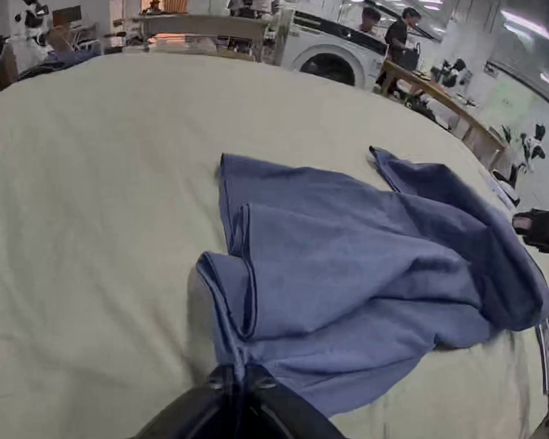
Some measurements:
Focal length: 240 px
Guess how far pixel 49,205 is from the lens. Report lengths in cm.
Maybe 16.3 cm.
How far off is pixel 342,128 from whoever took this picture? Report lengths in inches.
I'd say 17.7 in.
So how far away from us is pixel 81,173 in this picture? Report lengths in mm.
202 mm or so.
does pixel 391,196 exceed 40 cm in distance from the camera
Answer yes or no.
no
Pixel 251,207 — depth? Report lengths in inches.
Depth: 8.3 in.
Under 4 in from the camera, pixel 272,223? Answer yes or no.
no
